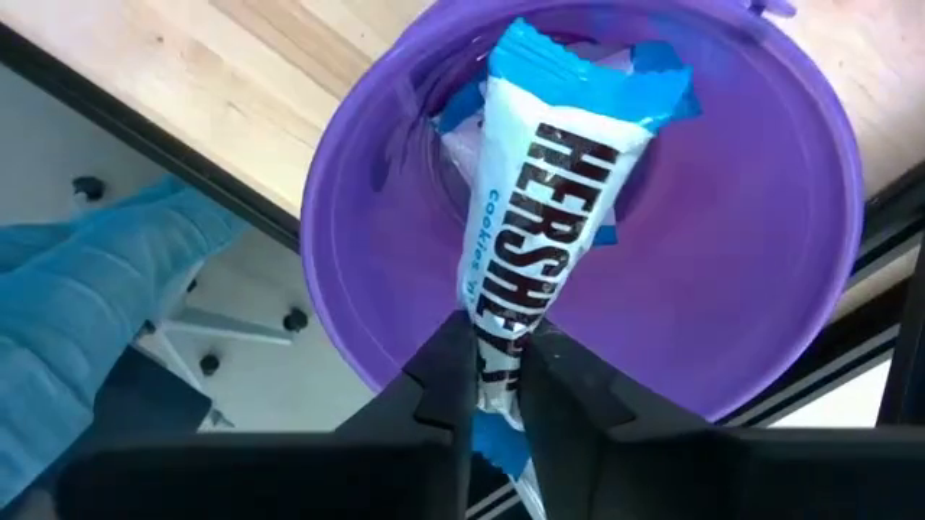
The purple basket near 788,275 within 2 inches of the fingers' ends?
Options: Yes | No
No
